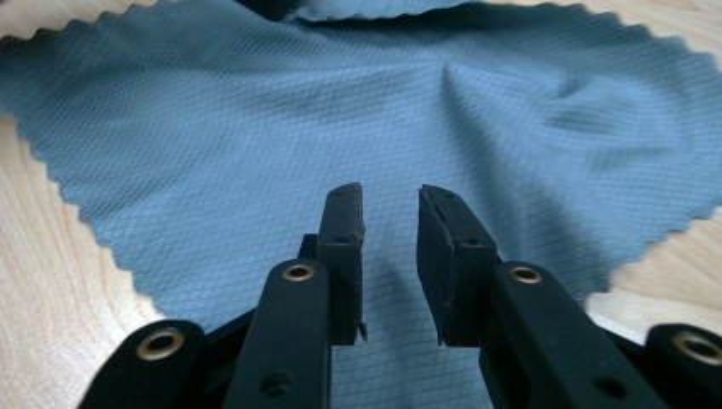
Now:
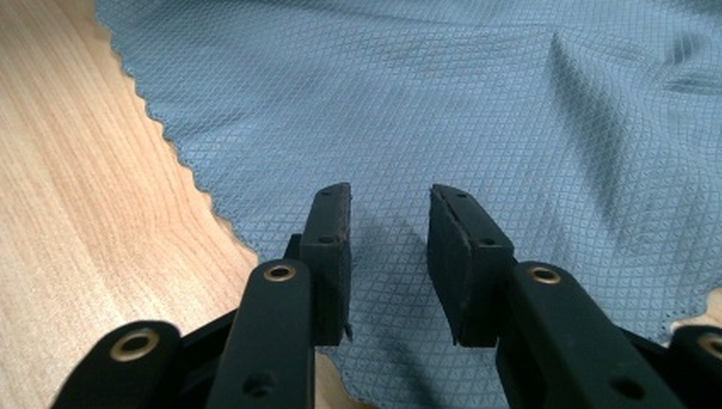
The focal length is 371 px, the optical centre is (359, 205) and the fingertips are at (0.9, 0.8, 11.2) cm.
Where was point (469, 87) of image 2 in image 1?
[371, 126]
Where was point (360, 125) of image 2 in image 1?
[271, 180]
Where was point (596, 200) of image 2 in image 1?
[490, 223]
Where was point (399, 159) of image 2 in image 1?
[309, 209]
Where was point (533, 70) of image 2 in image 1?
[430, 101]
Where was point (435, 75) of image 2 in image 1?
[337, 119]
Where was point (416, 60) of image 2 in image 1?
[317, 107]
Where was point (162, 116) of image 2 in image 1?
[77, 199]
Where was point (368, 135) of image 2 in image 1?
[280, 189]
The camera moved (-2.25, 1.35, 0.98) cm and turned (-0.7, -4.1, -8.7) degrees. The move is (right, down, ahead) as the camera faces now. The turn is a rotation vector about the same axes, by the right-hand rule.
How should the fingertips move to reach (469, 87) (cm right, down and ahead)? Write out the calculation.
Match in image 1: (371, 126)
Lens distortion: small
Corrected for the turn = (371, 126) rotated by (0.7, 4.1, 8.7) degrees = (410, 126)
Disparity in x = 410 - 469 = -59 px
Pixels from centre = 410 - 359 = 51 px
Depth = (focal length * move right - pixels from centre * move ahead) / disparity = (371 * (-2.25) - 51 * 0.98) / (-59) = (-834.75 - 49.98) / (-59) = -884.73 / (-59) = 15.0 cm
Right of the camera = (x - centre x) * depth / focal length = (469 - 359) * 15.0 / 371 = 4.4 cm
Down from the camera = (y - centre y) * depth / focal length = (87 - 205) * 15.0 / 371 = -4.8 cm
Offset = (right, down, depth) - fingertips = (4.4, -4.8, 15.0) - (0.9, 0.8, 11.2) = (3.5, -5.6, 3.8) cm
Is that point where the fingertips would close? no
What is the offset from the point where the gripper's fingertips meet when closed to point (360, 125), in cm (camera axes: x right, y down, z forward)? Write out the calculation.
Match in image 1: (271, 180)
Lens distortion: small
Corrected for the turn = (271, 180) rotated by (0.7, 4.1, 8.7) degrees = (303, 165)
Disparity in x = 303 - 360 = -57 px
Pixels from centre = 303 - 359 = -56 px
Depth = (focal length * move right - pixels from centre * move ahead) / disparity = (371 * (-2.25) - (-56) * 0.98) / (-57) = (-834.75 - (-54.88)) / (-57) = -779.87 / (-57) = 13.7 cm
Right of the camera = (x - centre x) * depth / focal length = (360 - 359) * 13.7 / 371 = 0.0 cm
Down from the camera = (y - centre y) * depth / focal length = (125 - 205) * 13.7 / 371 = -3.0 cm
Offset = (right, down, depth) - fingertips = (0.0, -3.0, 13.7) - (0.9, 0.8, 11.2) = (-0.9, -3.8, 2.5) cm
Is that point where the fingertips would close? no
